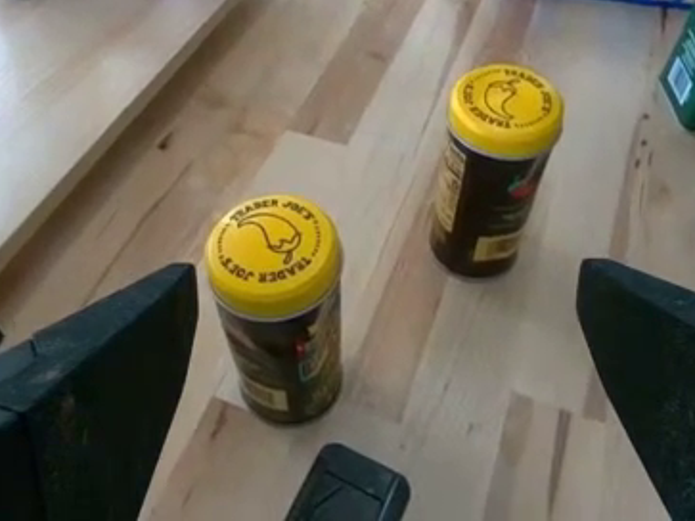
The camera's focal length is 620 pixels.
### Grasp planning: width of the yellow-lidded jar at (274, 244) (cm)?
4.5

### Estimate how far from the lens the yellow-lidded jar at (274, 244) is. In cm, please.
21.7

